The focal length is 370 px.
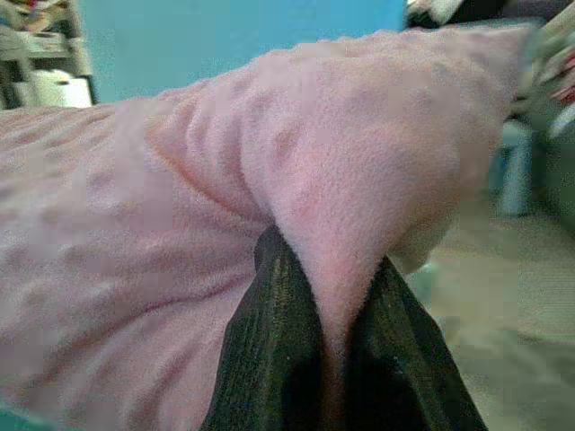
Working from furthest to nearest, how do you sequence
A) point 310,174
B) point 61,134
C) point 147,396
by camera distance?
1. point 61,134
2. point 147,396
3. point 310,174

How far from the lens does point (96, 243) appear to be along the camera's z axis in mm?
110

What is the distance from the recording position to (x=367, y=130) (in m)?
0.08

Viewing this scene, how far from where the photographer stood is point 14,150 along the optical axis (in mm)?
180

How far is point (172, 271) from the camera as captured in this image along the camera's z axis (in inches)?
4.23

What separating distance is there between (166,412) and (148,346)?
0.02 m

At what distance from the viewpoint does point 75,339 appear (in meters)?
0.11

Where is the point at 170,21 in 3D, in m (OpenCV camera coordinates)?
(-0.133, -0.211, 0.412)

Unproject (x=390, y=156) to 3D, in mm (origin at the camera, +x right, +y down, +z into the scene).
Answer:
(20, -10, 72)

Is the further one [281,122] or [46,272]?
[46,272]

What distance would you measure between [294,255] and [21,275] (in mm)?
93

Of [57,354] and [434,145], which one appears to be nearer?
[434,145]

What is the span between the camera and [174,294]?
0.353 ft

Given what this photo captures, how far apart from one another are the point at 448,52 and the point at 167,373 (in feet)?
0.49

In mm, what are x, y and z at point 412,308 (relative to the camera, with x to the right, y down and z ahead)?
(21, 17, 63)

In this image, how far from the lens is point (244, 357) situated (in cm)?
5.8

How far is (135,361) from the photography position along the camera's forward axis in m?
0.10

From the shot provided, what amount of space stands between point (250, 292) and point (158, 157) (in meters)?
0.07

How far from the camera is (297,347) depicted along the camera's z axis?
59mm

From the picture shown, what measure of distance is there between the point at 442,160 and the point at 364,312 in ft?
0.13

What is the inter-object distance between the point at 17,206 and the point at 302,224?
0.11m

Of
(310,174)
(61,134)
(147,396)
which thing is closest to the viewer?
(310,174)

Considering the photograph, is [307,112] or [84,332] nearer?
[307,112]
